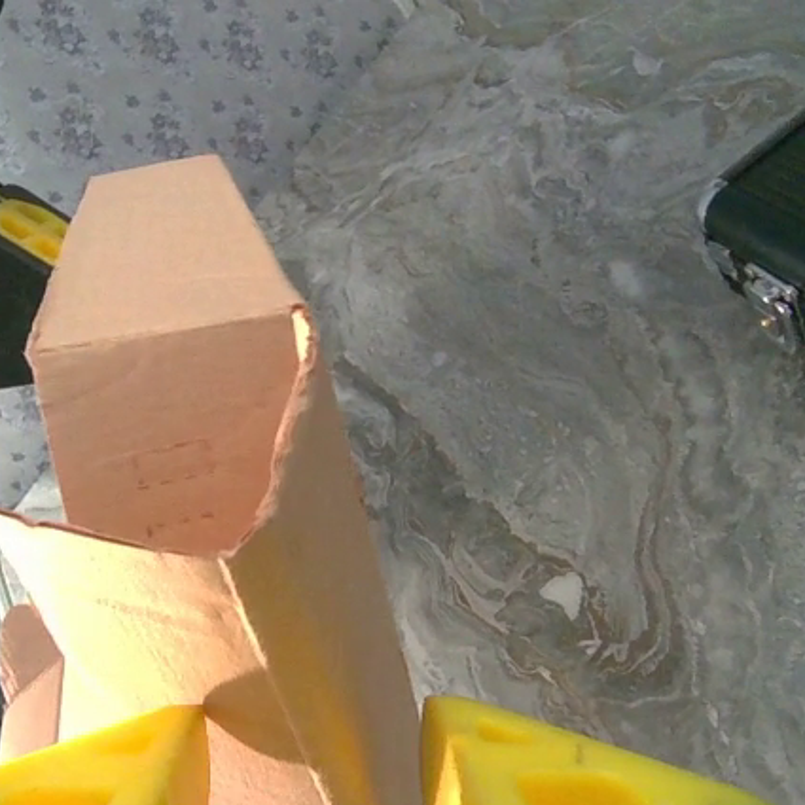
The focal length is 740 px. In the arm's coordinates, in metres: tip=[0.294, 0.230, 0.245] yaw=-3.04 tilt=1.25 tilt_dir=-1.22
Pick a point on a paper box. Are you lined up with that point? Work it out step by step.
Paper box: at (211, 578)
Where the gripper would land if lowered vertically: (315, 735)
Error right in the image: about 0.010 m, after correcting for the viewing angle (in raw pixels, the point is left of the landing spot)
Error up in the image: about 0.004 m
Image right, in the arm's axes = (cos(yaw), sin(yaw)) = (cos(-3.04), sin(-3.04)) = (-0.995, -0.101)
Image up, in the arm's axes = (-sin(yaw), cos(yaw)) = (0.101, -0.995)
Move = error right * image right + error up * image up = 0.010 * (-0.995, -0.101) + 0.004 * (0.101, -0.995) = (-0.010, -0.005) m
New position = tip + move = (0.294, 0.230) + (-0.010, -0.005) = (0.284, 0.225) m
Distance to move = sqrt((-0.010)^2 + (-0.005)^2) = 0.011 m
Lined up (within 0.02 m)? 0.011 < 0.02, so yes
